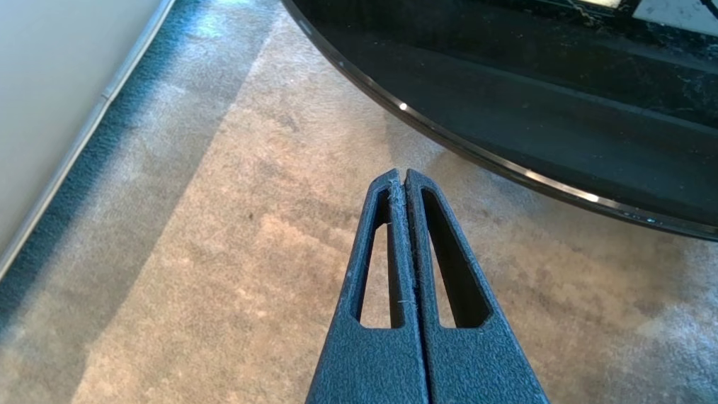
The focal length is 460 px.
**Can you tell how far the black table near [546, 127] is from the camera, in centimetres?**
I'd say 29.0 cm.

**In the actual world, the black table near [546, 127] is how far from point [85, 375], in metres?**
It's about 0.780 m.

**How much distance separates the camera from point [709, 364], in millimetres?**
Point [709, 364] sits about 613 mm away.

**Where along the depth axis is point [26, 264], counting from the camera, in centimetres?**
79.6 cm, roughly.

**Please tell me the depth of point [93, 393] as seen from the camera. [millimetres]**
Approximately 706 mm.

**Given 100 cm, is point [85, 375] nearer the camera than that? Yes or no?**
yes

